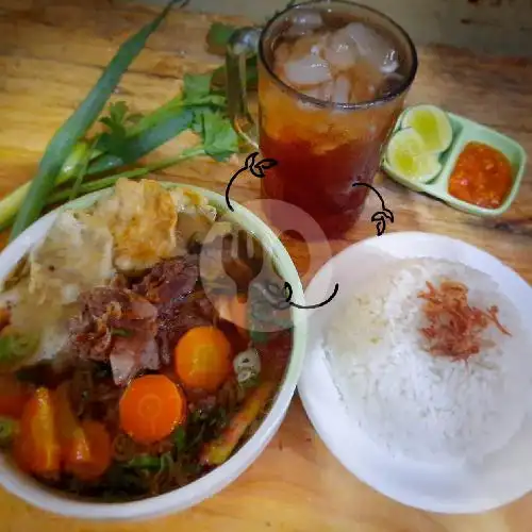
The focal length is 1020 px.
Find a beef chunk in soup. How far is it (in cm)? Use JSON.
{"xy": [116, 332], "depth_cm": 55.0}
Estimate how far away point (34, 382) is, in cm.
56.0
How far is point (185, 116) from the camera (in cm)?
70.1
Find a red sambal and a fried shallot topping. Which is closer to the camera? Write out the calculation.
Red sambal: pixel (481, 176), depth ≈ 69.4 cm
Fried shallot topping: pixel (455, 321), depth ≈ 60.9 cm
Compare the depths: 60.9 < 69.4
Answer: fried shallot topping
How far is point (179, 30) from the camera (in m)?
0.771
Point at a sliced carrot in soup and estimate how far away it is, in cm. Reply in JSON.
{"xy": [38, 435], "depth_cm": 53.2}
